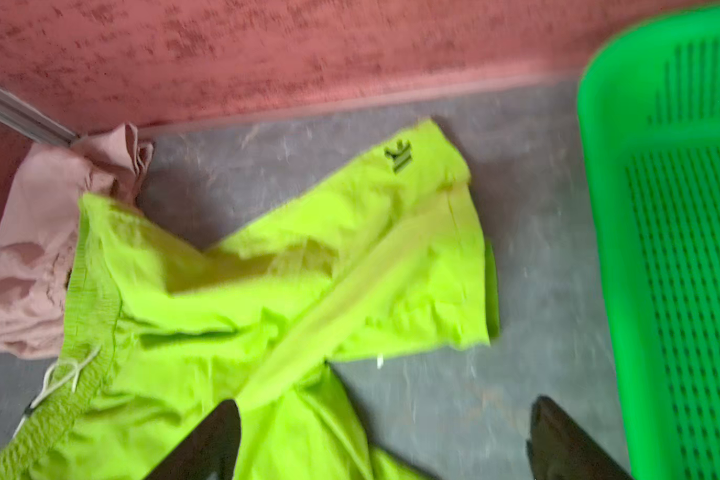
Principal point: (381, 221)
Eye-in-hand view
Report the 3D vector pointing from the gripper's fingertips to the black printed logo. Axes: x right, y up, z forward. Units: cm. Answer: (2.5, 11.6, 29.3)
